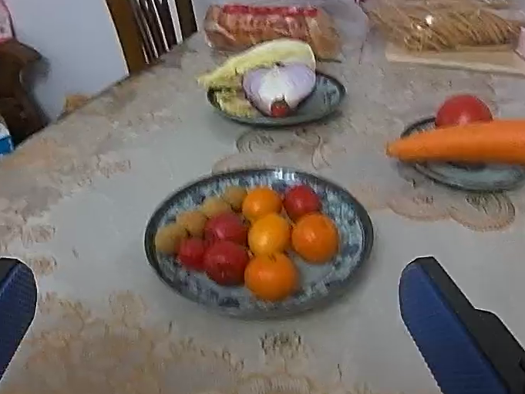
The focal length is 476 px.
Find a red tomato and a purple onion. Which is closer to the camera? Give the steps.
Red tomato: at (464, 110), depth ≈ 43.9 cm
Purple onion: at (281, 86), depth ≈ 54.1 cm
Depths: 43.9 < 54.1
Closer: red tomato
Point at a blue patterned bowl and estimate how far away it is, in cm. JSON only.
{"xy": [343, 267], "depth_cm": 32.2}
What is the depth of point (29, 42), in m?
1.83
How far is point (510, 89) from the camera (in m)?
0.60
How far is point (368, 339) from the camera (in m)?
0.27
